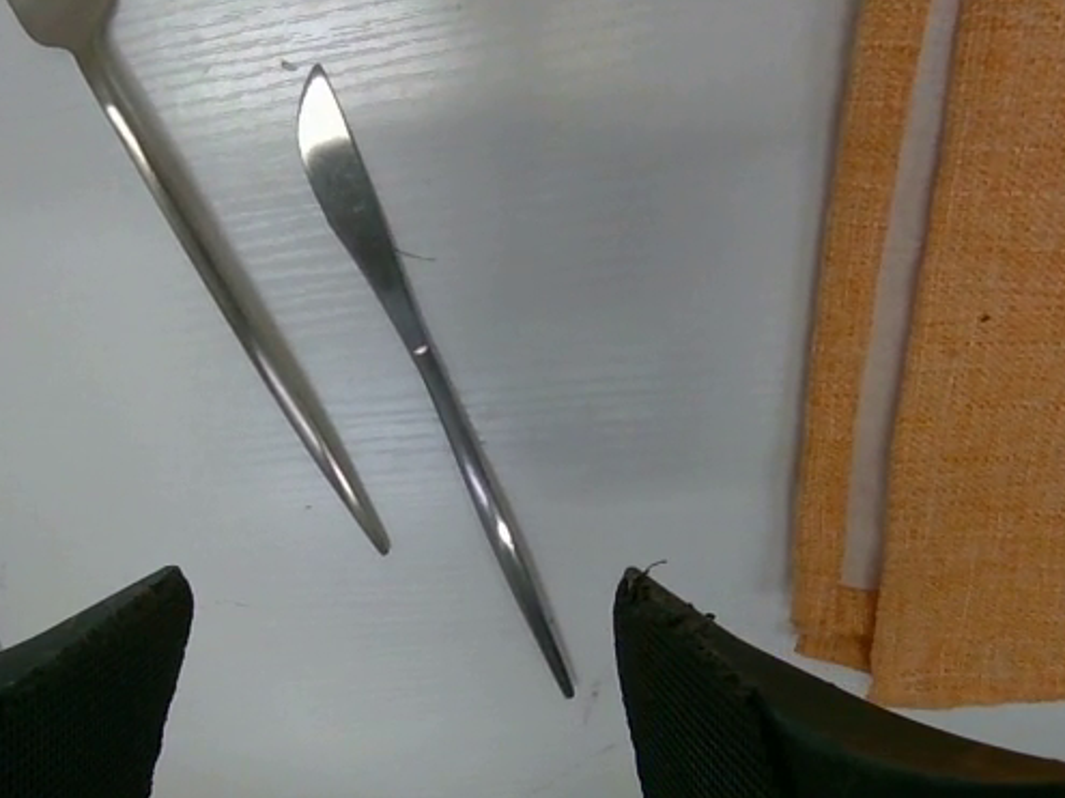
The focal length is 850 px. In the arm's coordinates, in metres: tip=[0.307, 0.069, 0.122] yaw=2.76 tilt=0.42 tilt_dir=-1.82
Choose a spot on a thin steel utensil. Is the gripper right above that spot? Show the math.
Thin steel utensil: at (59, 1)
Spot straight below the gripper: (433, 379)
Gap right in the image ≈ -0.092 m
Gap up in the image ≈ 0.097 m
Image right, in the arm's axes = (cos(yaw), sin(yaw)) = (cos(2.76), sin(2.76)) = (-0.928, 0.372)
Image up, in the arm's axes = (-sin(yaw), cos(yaw)) = (-0.372, -0.928)
Move = gap right × image right + gap up × image up = -0.092 × (-0.928, 0.372) + 0.097 × (-0.372, -0.928) = (0.049, -0.124) m
Goal = tip + move = (0.307, 0.069) + (0.049, -0.124) = (0.356, -0.055) m
Length of the move = √(0.049² + (-0.124)²) = 0.133 m
Lined up (within 0.02 m)? 0.133 ≥ 0.02, so no
